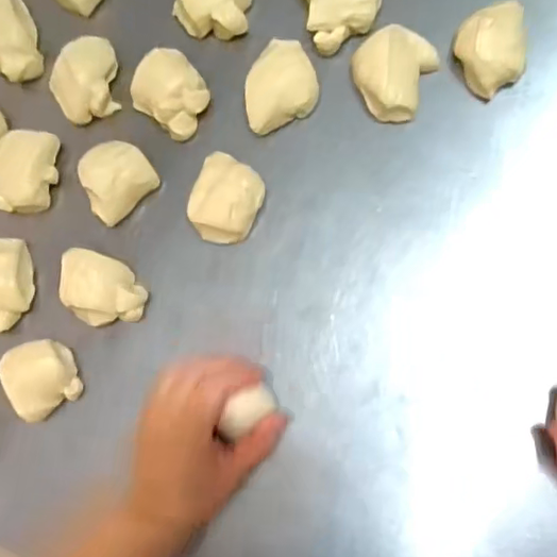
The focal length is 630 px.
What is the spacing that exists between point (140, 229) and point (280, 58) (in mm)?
182

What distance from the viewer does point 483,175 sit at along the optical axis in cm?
50.8

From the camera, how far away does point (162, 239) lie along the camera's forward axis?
542 millimetres

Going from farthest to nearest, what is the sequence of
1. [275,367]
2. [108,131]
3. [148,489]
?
[108,131] > [275,367] > [148,489]

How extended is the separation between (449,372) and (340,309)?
0.099m

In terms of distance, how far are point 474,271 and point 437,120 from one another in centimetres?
12.6

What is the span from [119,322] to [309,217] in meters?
0.179

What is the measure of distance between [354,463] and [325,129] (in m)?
0.274

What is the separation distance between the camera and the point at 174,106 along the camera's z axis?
0.526 m

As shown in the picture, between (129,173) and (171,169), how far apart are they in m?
0.046

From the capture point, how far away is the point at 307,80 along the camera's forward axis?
1.704 ft

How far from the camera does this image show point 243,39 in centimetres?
55.8

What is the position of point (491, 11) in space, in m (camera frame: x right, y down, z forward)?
(0.161, -0.201, 0.489)

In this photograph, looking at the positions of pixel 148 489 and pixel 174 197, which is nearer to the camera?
pixel 148 489

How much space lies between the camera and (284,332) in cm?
50.5

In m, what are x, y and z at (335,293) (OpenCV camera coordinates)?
(0.046, 0.013, 0.504)

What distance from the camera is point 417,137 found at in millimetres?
519

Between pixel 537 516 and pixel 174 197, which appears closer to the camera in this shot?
pixel 537 516

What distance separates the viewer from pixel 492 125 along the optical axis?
51.5cm

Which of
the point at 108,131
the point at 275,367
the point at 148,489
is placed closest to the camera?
the point at 148,489

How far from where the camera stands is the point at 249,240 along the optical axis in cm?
52.0

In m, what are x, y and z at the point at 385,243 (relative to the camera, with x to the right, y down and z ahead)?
(0.086, -0.027, 0.505)
